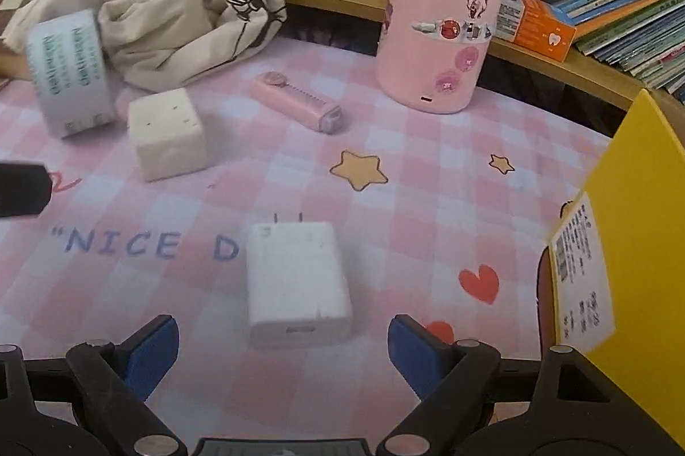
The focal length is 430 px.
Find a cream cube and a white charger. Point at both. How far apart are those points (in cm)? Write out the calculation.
Cream cube: at (168, 133), depth: about 23.5 cm
White charger: at (298, 283), depth: about 17.7 cm
Offset in the image plane: about 10.4 cm
Depth offset = 23.5 - 17.7 = 5.8 cm
Total distance = sqrt(offset in the image plane^2 + depth offset^2) = sqrt(10.4^2 + 5.8^2) = 11.9 cm
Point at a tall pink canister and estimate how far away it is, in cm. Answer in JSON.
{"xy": [446, 0], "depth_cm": 24.1}
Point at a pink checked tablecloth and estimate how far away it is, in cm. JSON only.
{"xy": [8, 314], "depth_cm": 18.5}
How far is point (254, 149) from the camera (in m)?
0.271
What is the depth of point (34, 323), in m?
0.184
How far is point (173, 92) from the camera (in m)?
0.260
